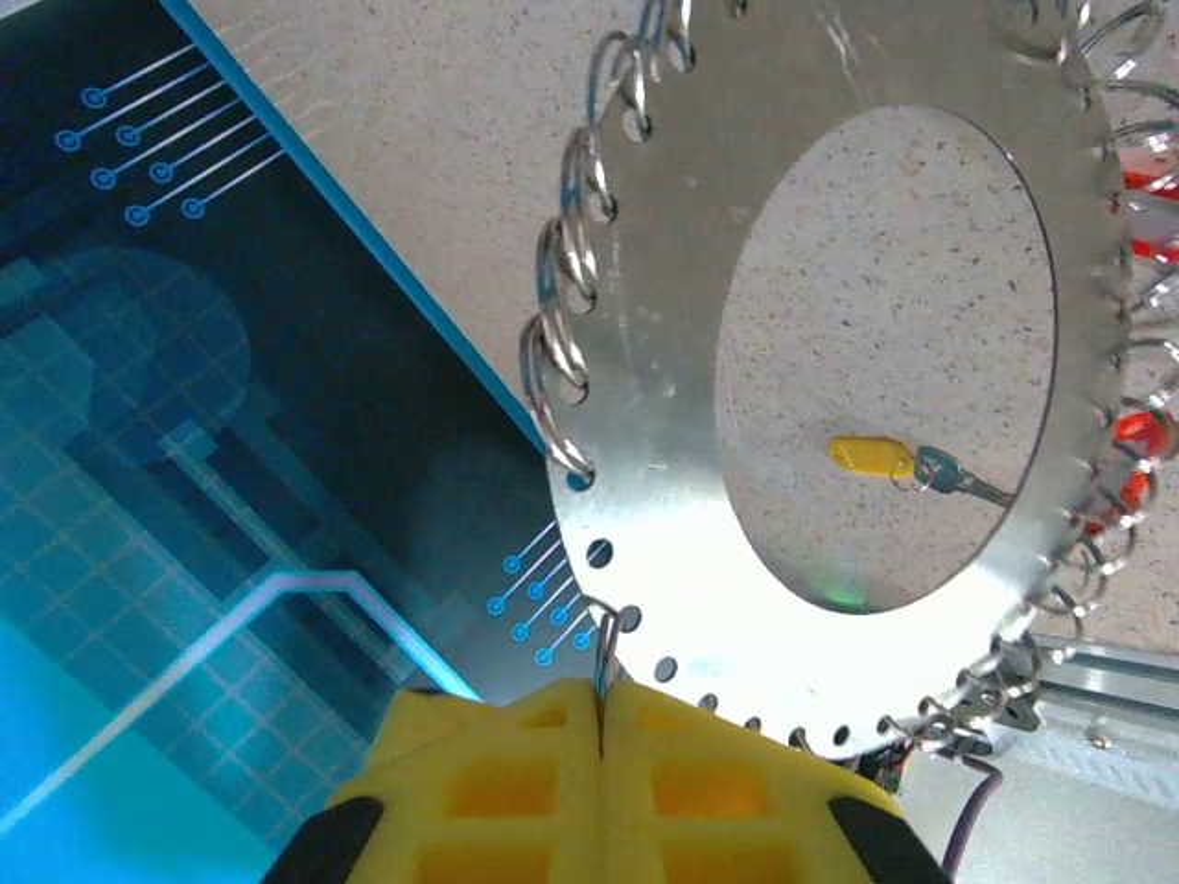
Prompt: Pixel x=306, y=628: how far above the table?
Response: 26.0 cm

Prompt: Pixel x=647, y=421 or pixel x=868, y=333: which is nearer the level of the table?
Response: pixel x=868, y=333

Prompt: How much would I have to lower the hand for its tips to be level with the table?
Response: 20.5 cm

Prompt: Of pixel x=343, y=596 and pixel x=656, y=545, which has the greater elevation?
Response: pixel x=343, y=596

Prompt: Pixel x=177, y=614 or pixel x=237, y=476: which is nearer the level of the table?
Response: pixel x=237, y=476

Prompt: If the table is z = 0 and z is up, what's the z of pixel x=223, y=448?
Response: 20.6 cm

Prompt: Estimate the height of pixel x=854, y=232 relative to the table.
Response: 0.0 cm

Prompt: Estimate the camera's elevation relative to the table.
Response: 21.7 cm

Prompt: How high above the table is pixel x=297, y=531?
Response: 21.0 cm

